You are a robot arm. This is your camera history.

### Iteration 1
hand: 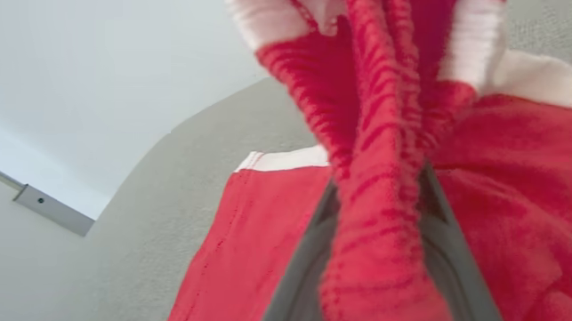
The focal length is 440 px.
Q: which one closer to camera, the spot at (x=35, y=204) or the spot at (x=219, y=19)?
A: The spot at (x=219, y=19)
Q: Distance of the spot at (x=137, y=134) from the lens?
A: 95.6 centimetres

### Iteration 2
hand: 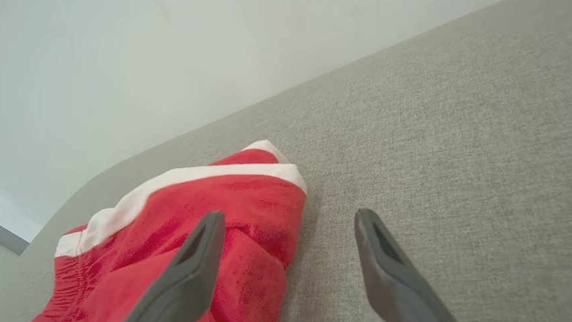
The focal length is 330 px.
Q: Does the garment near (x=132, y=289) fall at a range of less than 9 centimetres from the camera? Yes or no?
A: No
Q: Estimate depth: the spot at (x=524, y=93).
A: 16.7 centimetres
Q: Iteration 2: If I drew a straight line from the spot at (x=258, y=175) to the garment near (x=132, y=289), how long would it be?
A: 8.0 centimetres
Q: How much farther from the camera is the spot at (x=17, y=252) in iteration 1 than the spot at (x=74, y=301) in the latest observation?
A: 95.1 centimetres

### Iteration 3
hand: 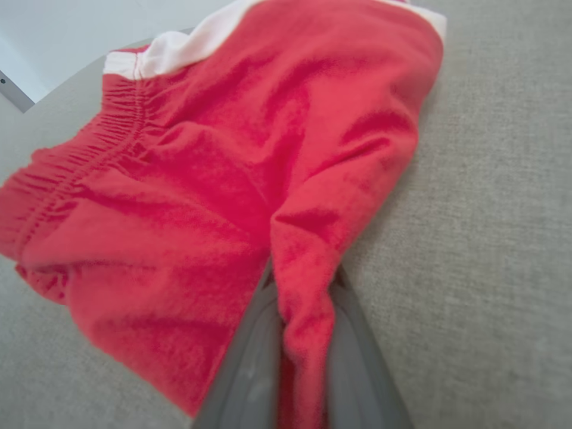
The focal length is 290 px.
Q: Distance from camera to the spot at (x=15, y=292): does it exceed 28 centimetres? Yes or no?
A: No
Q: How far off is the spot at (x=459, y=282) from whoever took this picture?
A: 7.9 centimetres
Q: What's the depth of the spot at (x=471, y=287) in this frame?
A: 7.7 centimetres
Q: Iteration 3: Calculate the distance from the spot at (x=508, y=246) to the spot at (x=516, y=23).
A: 13.2 centimetres
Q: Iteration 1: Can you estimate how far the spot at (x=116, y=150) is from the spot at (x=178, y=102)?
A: 24.3 centimetres

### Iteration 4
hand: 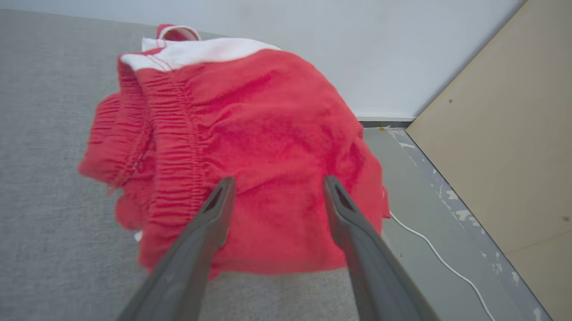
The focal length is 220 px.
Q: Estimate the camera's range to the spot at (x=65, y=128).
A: 16.4 centimetres
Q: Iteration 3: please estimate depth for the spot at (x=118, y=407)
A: 10.4 centimetres
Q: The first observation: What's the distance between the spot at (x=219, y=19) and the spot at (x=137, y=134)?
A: 37.4 centimetres
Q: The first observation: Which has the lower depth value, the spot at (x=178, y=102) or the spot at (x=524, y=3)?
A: The spot at (x=524, y=3)
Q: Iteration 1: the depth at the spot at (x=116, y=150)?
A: 100.8 centimetres
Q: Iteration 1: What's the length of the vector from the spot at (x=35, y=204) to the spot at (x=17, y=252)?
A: 12.7 centimetres
